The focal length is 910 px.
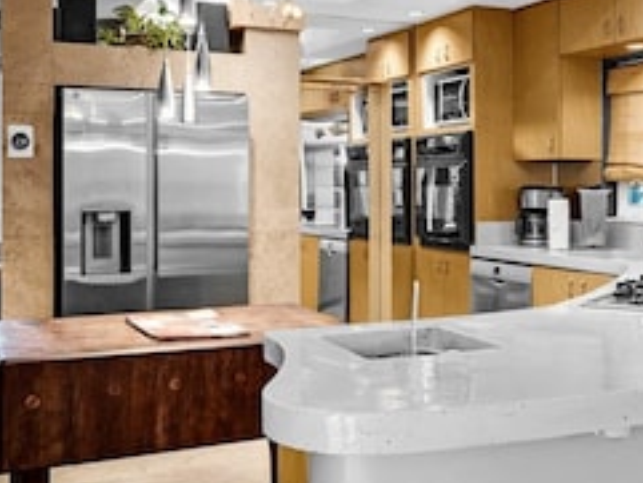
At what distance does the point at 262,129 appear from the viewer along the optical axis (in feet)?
16.9

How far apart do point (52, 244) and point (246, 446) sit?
142 cm

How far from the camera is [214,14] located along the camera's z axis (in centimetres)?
519

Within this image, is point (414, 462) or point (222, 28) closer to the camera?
point (414, 462)

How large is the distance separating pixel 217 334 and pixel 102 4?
2.76 metres

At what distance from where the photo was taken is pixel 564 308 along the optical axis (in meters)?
2.72

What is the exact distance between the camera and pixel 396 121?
717 centimetres

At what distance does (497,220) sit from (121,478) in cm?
305

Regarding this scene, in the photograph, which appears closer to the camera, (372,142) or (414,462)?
(414,462)

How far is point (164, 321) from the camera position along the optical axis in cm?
350

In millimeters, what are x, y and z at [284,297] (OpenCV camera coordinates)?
(-205, 319, 5275)

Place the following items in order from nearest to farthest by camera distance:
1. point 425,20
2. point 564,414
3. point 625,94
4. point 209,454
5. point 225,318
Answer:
point 564,414 < point 225,318 < point 209,454 < point 625,94 < point 425,20

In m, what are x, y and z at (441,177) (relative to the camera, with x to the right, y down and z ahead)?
(0.86, -0.46, 6.41)

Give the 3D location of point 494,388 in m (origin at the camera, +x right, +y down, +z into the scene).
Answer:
(0.31, 0.26, 1.60)

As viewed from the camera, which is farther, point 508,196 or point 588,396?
point 508,196

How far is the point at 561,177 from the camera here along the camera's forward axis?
6.12m

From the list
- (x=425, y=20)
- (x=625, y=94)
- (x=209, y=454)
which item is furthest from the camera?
(x=425, y=20)

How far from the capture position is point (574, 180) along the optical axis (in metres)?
6.02

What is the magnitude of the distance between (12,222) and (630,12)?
3499 mm

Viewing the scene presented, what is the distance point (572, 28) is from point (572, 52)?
15cm

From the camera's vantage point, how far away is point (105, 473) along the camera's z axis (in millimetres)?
4339

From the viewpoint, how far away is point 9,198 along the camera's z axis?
463 cm

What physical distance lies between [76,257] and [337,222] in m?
4.49
